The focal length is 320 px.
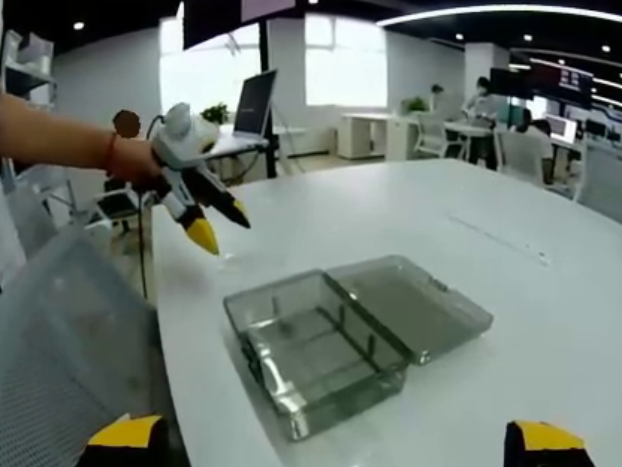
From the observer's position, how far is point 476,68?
4.62 meters

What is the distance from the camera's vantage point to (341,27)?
4.71 m

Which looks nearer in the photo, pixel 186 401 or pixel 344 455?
pixel 344 455

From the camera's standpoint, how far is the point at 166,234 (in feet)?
2.01

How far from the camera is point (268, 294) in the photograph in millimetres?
325

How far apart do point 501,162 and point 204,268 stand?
2310 mm

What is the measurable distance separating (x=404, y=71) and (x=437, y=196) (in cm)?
572.5

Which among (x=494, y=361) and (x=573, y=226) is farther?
(x=573, y=226)

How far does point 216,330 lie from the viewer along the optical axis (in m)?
0.33

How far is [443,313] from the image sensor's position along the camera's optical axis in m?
0.30

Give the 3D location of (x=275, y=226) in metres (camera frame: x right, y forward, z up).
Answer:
(-0.066, 0.598, 0.013)

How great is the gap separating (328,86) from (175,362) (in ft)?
17.80

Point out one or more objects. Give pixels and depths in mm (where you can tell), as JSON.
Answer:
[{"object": "box", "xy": [314, 345], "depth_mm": 302}, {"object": "mesh chair", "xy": [39, 368]}]

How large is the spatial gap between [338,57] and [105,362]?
18.654 ft

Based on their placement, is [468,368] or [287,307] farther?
[287,307]

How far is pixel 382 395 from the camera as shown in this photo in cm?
22.6

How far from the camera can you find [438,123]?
3.28 metres

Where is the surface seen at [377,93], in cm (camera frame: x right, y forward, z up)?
(115.0, 534.6, 260.8)
